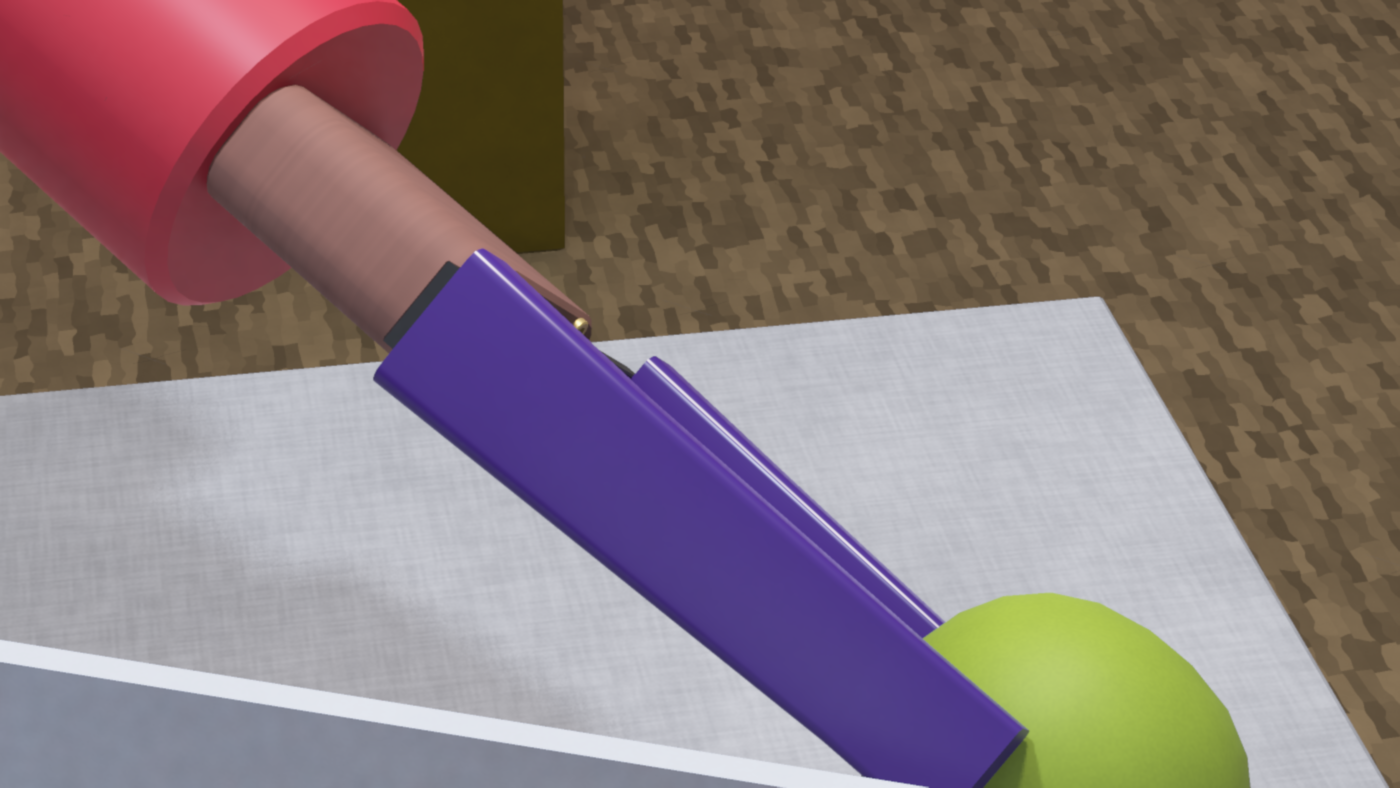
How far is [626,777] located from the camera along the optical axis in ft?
1.626

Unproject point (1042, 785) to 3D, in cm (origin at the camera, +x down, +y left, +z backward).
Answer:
(6.4, -5.6, -52.3)

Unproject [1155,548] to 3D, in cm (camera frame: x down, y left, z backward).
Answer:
(4.1, -12.0, -83.7)

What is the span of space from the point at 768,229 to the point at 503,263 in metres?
1.855

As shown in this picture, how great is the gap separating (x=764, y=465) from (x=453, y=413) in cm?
11.1

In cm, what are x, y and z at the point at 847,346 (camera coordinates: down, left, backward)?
(-1.4, -4.3, -91.9)

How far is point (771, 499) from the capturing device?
62.4 cm

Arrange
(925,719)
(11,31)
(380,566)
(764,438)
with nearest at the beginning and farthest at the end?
(925,719)
(11,31)
(380,566)
(764,438)

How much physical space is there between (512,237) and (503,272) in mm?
1813

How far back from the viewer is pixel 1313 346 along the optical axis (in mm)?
2262

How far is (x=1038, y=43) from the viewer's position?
266.0cm

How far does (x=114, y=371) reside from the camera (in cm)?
220.9

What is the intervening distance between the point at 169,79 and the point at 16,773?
0.134 metres

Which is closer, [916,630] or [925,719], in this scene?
[925,719]

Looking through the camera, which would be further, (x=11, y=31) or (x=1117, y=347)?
(x=1117, y=347)

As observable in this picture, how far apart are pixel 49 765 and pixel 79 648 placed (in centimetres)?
27.5

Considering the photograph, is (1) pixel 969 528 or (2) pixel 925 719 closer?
(2) pixel 925 719

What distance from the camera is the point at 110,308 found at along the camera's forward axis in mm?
2280

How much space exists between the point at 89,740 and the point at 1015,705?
0.152 meters

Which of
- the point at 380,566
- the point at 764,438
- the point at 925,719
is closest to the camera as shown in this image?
the point at 925,719

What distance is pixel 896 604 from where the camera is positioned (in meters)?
0.608

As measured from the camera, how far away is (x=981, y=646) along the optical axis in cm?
53.9

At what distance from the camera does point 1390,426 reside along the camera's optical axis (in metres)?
2.176
